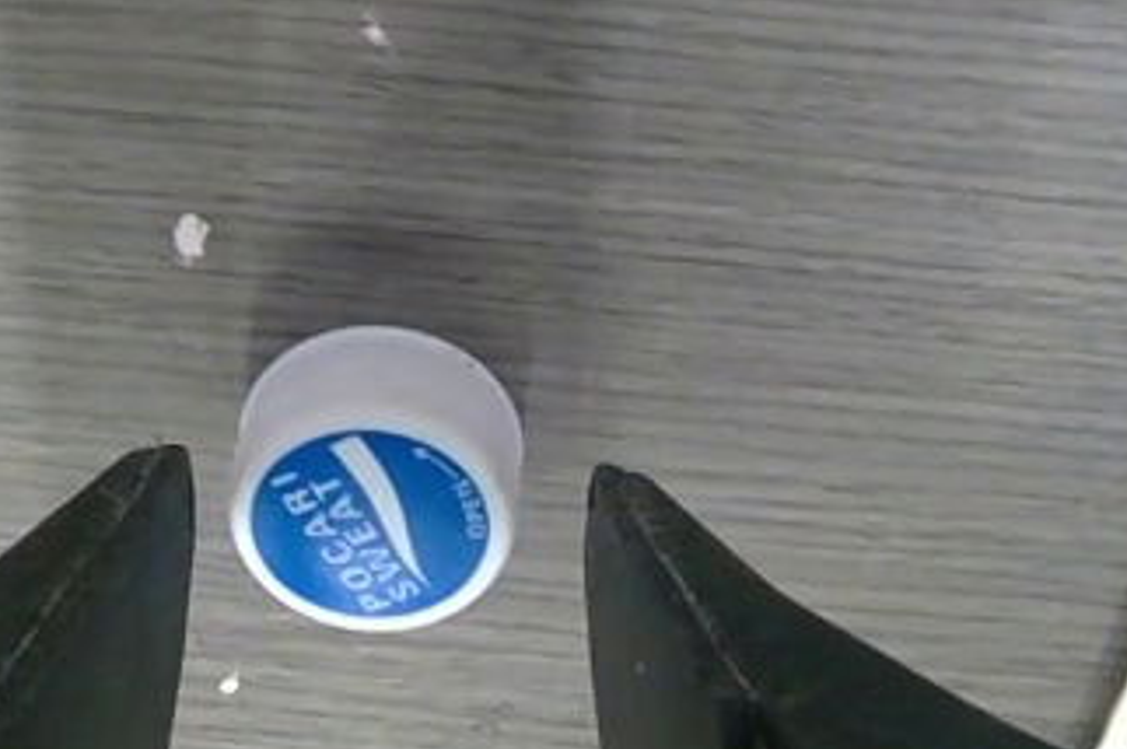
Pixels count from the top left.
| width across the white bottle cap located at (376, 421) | 28 mm |
